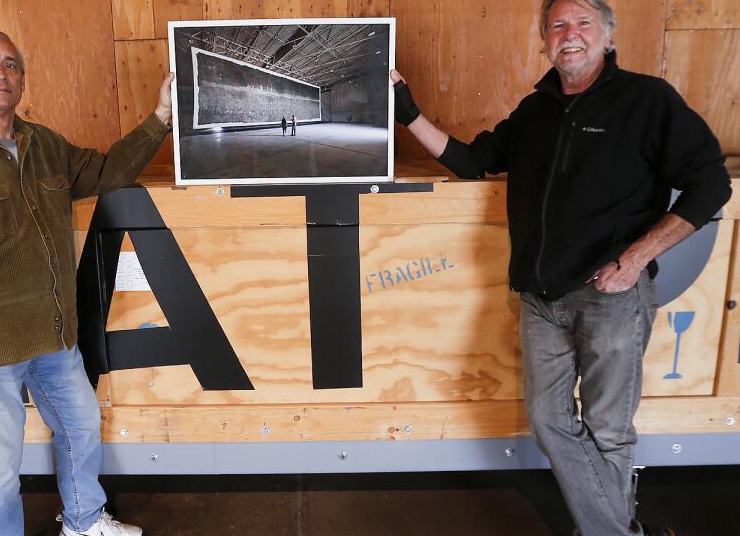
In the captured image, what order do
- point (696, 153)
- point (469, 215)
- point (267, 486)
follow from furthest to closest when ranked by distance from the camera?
point (267, 486)
point (469, 215)
point (696, 153)

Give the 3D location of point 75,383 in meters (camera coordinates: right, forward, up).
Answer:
(-0.97, 2.16, -0.38)

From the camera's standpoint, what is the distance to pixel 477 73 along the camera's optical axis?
9.32ft

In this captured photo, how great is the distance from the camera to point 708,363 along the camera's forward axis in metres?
2.55

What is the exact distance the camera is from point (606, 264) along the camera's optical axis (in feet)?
6.28

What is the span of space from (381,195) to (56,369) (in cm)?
121

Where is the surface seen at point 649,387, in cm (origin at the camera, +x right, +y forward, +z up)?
(98, 256, -42)

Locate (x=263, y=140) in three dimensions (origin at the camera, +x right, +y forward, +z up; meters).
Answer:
(-0.37, 2.30, 0.44)

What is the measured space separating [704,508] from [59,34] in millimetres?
3150

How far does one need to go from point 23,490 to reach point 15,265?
1280 millimetres

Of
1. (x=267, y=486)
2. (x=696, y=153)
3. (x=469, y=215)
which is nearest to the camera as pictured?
(x=696, y=153)

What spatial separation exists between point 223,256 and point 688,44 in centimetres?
210

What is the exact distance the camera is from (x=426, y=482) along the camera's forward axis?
284 centimetres

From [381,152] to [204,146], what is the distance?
1.99 ft

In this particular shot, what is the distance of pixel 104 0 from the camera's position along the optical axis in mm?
2638

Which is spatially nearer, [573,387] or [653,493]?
[573,387]

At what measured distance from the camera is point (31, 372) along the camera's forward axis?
2091 millimetres

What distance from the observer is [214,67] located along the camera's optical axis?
7.29 ft

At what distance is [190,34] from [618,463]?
6.16 feet

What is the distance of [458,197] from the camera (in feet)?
7.61

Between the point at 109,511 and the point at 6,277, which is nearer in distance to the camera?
the point at 6,277

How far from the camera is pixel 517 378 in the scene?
8.31ft

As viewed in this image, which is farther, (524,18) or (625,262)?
(524,18)
